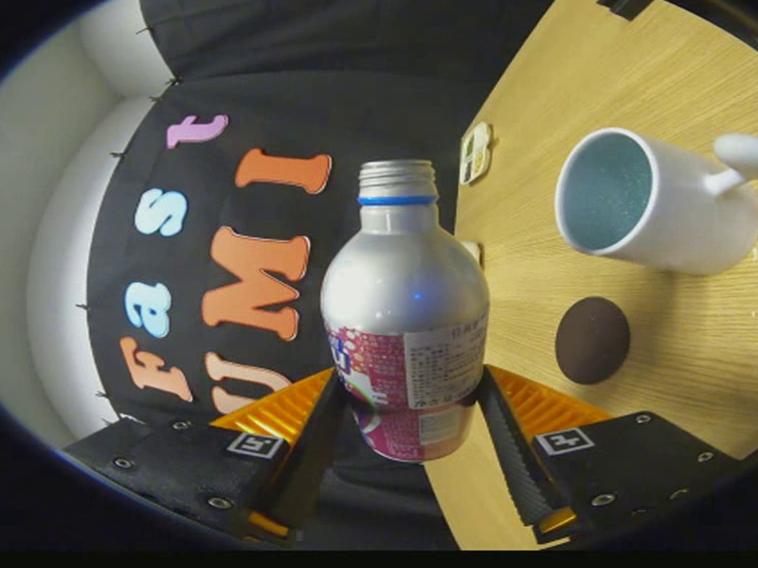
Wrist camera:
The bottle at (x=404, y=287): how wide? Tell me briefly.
From the image, the width of the bottle at (x=404, y=287) is estimated at 5.7 centimetres.
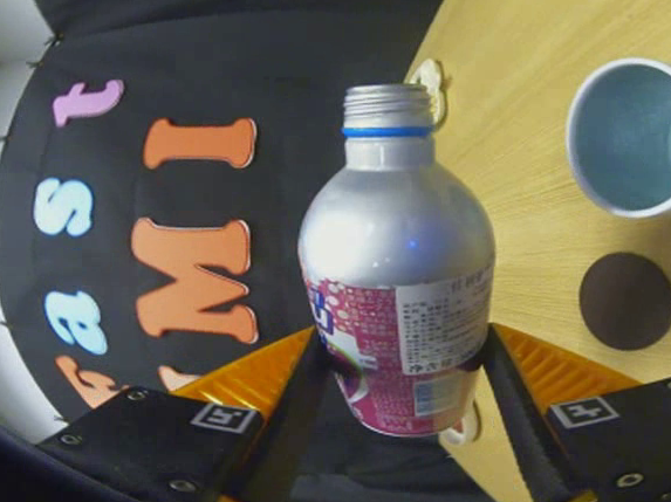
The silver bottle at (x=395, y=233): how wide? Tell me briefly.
From the image, the width of the silver bottle at (x=395, y=233) is estimated at 5.6 centimetres.
